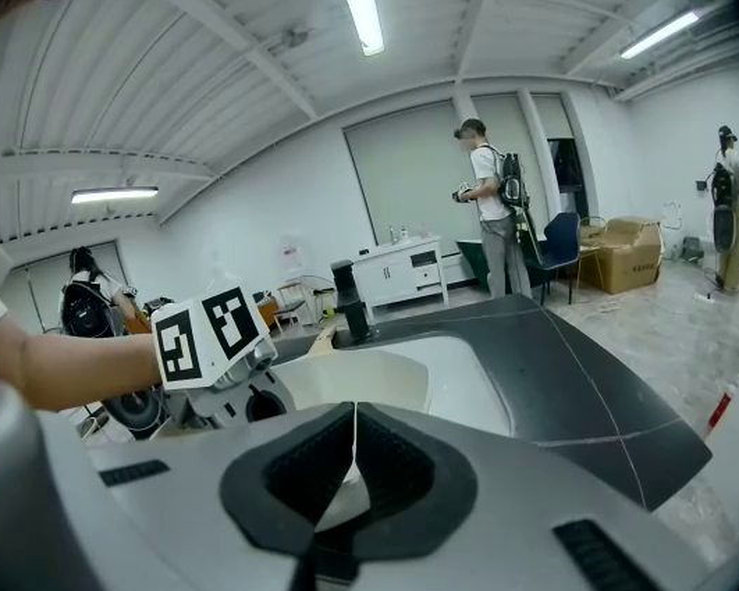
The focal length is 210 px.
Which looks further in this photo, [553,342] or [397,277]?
[397,277]

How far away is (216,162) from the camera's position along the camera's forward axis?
2.651 m

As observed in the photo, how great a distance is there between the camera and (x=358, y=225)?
2921mm

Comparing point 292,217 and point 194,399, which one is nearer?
point 194,399

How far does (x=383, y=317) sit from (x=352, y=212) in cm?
155.5

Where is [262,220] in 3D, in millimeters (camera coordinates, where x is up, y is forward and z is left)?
(1215, 3019, 1695)

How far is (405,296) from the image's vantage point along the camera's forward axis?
253.6 cm

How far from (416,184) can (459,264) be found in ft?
4.142

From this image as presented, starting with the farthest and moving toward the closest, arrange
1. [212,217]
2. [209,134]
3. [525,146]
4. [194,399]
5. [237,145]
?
[212,217] → [237,145] → [525,146] → [209,134] → [194,399]

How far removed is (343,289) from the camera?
0.440 metres

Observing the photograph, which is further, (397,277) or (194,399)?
(397,277)

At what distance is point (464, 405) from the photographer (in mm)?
244

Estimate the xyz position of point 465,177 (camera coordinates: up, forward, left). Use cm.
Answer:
(165.9, 260.9, -135.2)

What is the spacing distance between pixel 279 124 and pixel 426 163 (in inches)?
86.32

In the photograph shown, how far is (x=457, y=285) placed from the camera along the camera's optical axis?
2.745 metres

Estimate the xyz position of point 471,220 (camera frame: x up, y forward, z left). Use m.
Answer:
(1.073, 2.764, -1.448)

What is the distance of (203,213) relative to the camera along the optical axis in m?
3.081

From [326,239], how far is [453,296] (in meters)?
1.936

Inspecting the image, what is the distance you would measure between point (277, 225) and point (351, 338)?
10.252ft

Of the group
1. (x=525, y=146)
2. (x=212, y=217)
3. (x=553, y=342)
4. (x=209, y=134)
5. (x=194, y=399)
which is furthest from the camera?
(x=212, y=217)

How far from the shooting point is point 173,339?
116 mm

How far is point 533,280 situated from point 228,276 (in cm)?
263.2

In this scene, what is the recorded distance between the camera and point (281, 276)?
3.238m
